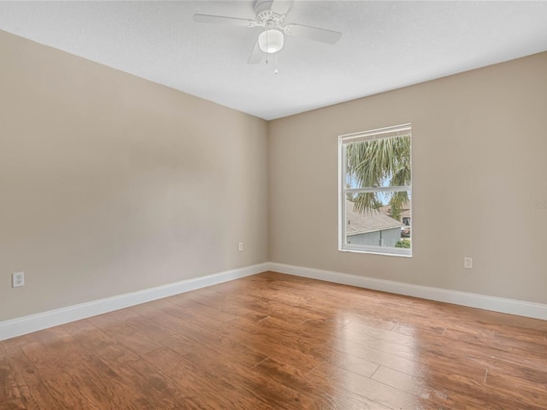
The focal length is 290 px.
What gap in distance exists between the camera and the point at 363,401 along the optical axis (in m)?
1.60

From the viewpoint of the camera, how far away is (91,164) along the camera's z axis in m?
2.81

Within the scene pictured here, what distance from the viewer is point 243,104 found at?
13.6ft

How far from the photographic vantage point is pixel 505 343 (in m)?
2.33

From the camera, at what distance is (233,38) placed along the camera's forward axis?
2481 mm

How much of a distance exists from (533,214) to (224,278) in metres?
3.51

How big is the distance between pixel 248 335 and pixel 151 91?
281cm

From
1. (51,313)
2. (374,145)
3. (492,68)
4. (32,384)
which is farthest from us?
(374,145)

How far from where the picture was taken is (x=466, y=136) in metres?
3.21

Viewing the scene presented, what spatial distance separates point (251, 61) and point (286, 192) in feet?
8.19

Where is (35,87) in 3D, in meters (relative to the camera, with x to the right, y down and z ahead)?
(-2.08, -1.03, 2.46)

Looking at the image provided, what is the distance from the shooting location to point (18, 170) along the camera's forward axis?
2358mm

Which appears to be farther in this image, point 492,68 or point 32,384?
point 492,68

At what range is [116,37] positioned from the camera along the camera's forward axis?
242 centimetres

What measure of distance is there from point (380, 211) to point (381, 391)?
2.54 meters

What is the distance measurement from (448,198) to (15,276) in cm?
422

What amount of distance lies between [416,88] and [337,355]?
10.1 feet

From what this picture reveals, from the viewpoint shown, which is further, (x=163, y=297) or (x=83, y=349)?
(x=163, y=297)

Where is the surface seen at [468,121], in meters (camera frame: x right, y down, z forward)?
(2.06, -0.88, 3.20)

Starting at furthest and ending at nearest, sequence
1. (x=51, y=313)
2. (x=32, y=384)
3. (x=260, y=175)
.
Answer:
1. (x=260, y=175)
2. (x=51, y=313)
3. (x=32, y=384)

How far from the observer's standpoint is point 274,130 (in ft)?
16.0

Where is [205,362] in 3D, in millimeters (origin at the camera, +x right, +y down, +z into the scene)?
(-465, 1073, 1979)

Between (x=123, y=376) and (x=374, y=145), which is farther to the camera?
(x=374, y=145)
